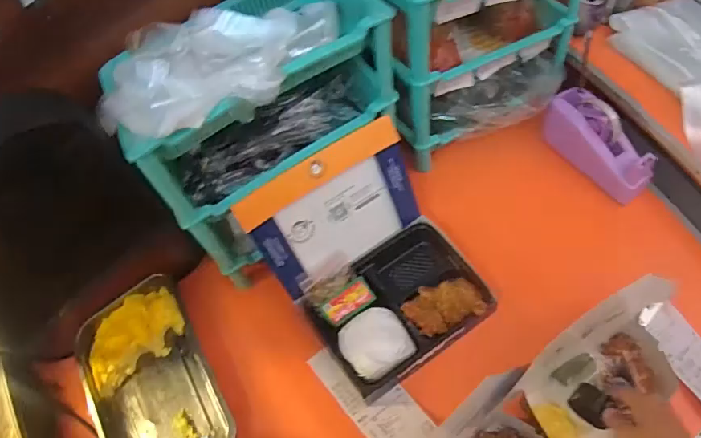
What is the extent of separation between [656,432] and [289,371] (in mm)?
478

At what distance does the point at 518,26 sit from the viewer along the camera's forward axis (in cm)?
69.9

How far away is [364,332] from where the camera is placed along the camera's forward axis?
2.052ft

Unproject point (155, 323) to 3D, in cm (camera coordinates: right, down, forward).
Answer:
(-31.0, 14.3, 71.7)

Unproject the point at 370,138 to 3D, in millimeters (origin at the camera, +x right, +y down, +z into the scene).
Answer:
(22, -100, 608)

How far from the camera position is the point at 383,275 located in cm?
69.0

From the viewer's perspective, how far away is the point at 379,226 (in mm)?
676

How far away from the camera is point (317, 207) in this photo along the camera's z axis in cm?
63.4

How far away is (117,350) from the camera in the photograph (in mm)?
691

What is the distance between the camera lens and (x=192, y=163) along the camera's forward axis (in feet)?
1.888

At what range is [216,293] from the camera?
2.475 ft

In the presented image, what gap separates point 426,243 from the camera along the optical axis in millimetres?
712

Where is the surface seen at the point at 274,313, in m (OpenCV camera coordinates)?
(-0.114, 0.135, 0.721)
